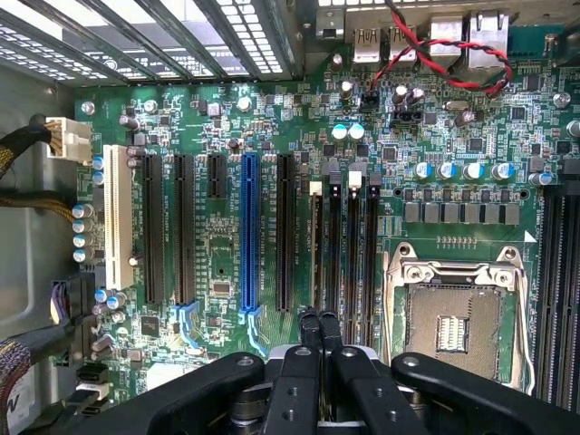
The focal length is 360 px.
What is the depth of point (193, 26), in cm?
14.5
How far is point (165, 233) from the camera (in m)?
0.221
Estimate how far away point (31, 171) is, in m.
0.203
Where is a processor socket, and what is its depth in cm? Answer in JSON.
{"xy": [453, 321], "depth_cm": 20.0}
